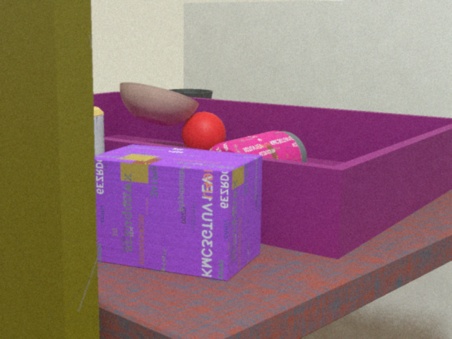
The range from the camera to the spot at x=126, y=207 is 56.1 centimetres.
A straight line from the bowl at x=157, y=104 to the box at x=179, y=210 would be 44.8 centimetres long.
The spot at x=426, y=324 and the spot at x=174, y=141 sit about 62.4 centimetres from each other.
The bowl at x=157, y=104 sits 97.1 centimetres from the camera.
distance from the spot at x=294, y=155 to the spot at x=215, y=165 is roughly 28.0 centimetres
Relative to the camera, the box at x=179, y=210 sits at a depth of 54.3 centimetres.
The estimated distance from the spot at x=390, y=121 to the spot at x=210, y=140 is 24.7 centimetres.
